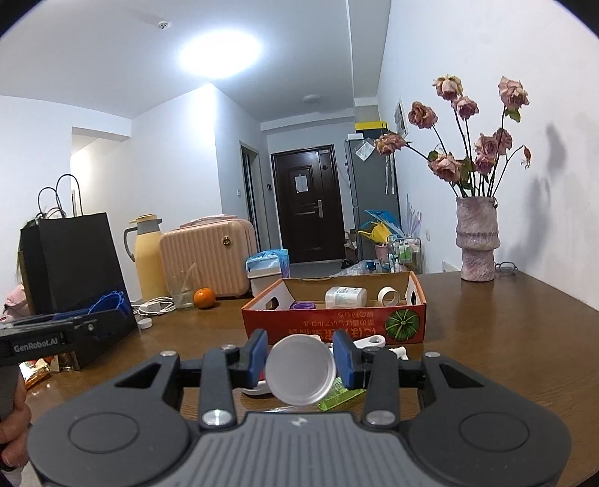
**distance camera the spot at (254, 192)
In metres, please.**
4.23 meters

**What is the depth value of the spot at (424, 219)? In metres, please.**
2.01 meters

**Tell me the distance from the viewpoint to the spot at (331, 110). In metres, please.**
4.18 meters

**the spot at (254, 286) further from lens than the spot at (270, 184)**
no

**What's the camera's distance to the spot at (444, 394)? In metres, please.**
0.06 meters

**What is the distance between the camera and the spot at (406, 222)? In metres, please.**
2.77 meters

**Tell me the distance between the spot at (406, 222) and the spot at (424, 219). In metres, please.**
0.78 meters

